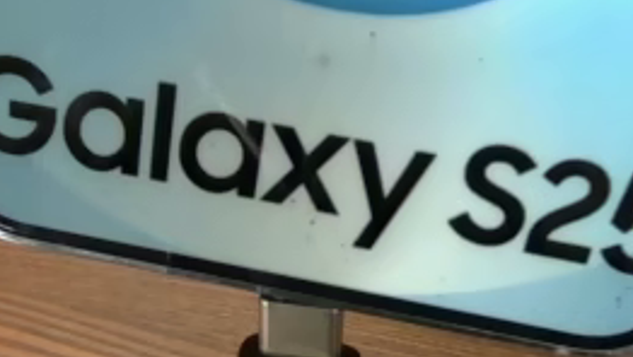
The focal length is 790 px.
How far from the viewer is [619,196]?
2.45 inches

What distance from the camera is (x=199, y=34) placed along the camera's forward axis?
6.5cm

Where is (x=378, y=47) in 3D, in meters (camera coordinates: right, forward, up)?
(0.005, 0.063, 0.010)

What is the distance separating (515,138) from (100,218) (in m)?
0.04

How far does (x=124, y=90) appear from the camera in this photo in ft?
0.22

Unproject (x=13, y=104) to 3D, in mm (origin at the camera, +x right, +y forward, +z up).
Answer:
(-26, 69, 6)

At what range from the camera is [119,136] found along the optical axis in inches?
2.68

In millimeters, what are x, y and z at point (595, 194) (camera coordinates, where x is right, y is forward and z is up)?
(22, 63, -1)

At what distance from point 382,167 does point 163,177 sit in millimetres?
19

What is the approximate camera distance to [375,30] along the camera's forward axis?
63mm

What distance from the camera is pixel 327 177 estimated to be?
6.6cm

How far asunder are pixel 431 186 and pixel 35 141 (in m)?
0.04

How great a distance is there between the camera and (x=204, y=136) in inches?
2.63

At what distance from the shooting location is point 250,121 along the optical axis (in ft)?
0.22

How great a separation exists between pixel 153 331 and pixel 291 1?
24.2 cm

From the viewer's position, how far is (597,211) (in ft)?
0.21

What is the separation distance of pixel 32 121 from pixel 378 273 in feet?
0.11
